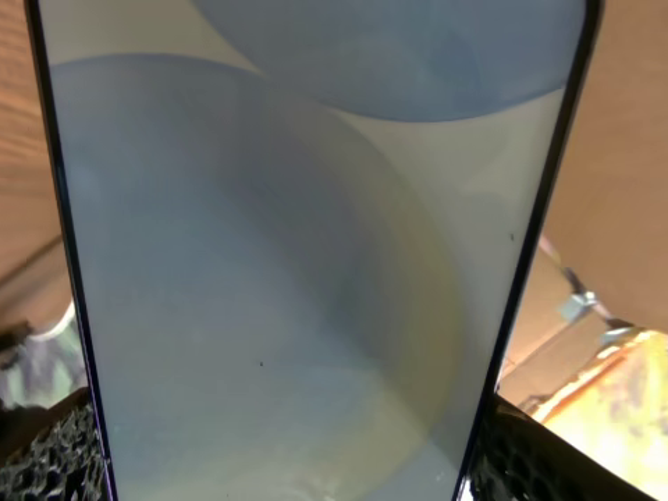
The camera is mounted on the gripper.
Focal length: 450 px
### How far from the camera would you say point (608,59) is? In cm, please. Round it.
It's 46 centimeters away.

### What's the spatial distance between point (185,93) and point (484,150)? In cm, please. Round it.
My estimate is 5 centimeters.

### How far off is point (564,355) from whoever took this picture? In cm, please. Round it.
Roughly 108 centimeters from the viewpoint.

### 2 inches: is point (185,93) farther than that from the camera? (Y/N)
Y.

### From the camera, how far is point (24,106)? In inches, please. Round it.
Estimated at 10 inches.

